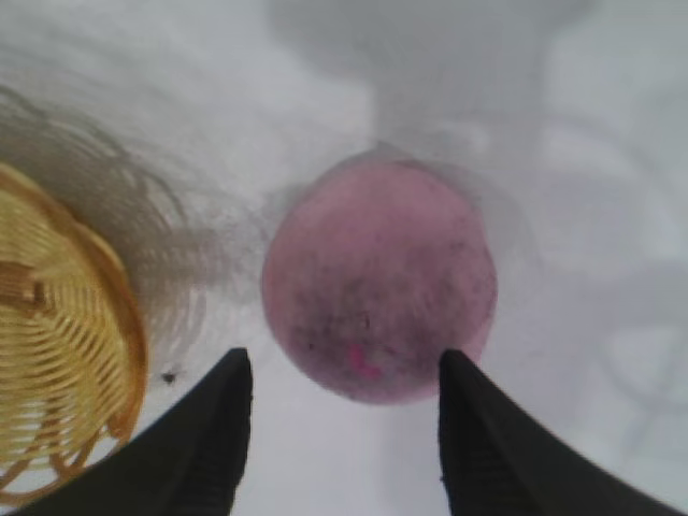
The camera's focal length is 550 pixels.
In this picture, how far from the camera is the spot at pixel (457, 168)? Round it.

15 centimeters.

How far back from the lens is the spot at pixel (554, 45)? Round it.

14 centimeters.

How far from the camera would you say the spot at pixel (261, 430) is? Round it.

19 centimeters.

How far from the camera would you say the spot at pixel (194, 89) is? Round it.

16 centimeters.

